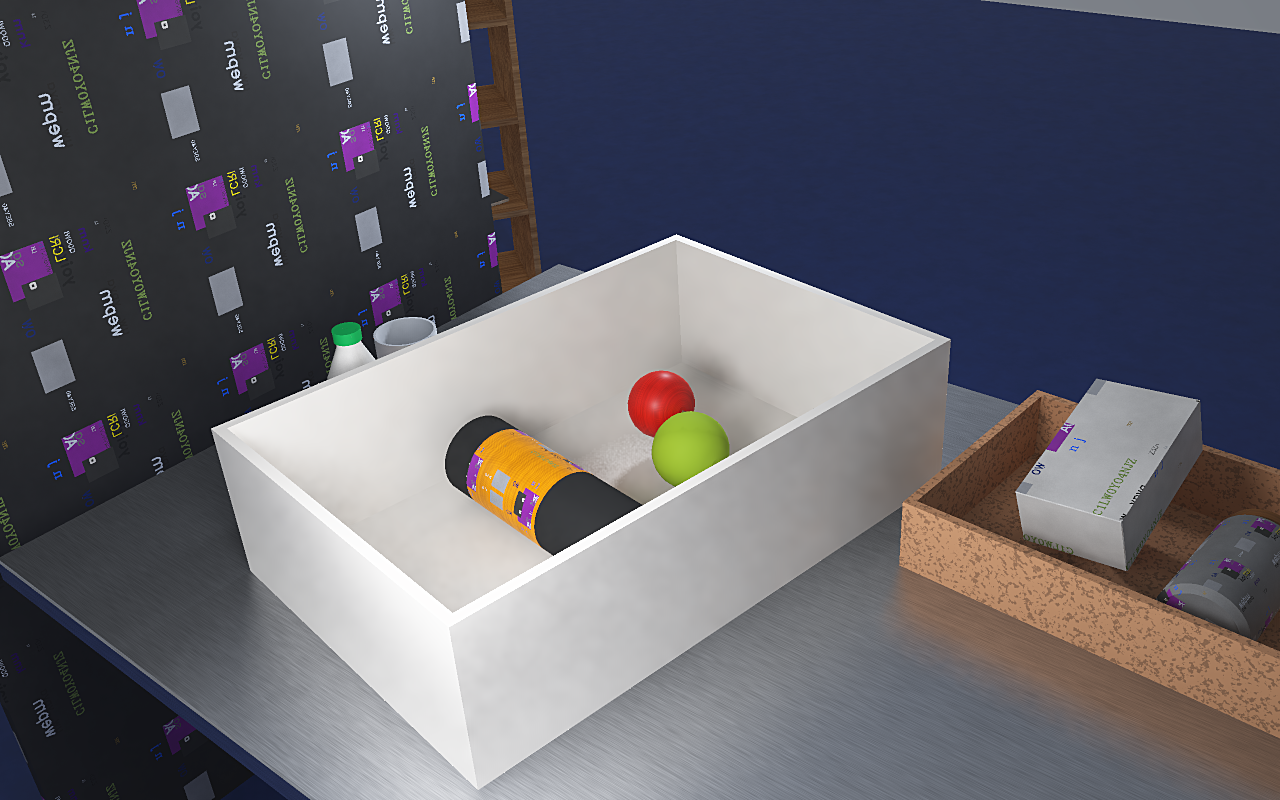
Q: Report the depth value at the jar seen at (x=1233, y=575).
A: About 1.044 meters.
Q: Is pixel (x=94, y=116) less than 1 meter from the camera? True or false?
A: false
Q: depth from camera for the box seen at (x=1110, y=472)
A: It's about 1.117 meters away.
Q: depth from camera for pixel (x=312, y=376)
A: 1.755 meters from the camera.
